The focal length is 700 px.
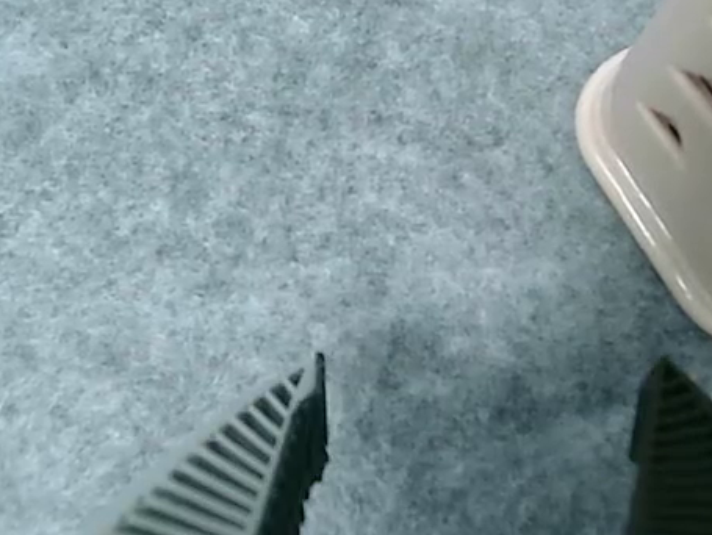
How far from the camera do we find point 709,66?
0.09 metres

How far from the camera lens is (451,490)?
13.1 cm

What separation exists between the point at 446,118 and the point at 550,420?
2.43 inches

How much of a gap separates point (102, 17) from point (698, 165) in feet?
0.39

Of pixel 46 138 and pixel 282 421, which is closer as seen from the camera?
pixel 282 421

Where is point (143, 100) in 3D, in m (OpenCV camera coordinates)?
(-0.042, -0.033, 0.144)

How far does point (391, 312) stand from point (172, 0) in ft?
0.26

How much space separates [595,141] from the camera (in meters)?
0.13

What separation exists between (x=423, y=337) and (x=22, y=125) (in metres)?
0.09

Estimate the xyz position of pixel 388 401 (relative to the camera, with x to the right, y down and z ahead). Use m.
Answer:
(0.006, 0.025, 0.133)

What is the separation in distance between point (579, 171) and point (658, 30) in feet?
0.13

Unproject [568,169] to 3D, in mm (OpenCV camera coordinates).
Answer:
(42, -19, 137)

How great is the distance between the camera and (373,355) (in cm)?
13.5

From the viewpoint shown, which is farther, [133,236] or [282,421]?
[133,236]

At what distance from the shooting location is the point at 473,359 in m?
0.13

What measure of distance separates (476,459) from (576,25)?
0.289 feet

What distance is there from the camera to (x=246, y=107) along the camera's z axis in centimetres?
14.2

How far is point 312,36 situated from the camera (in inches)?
5.65

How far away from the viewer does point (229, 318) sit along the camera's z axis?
0.449ft

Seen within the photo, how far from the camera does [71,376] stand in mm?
137
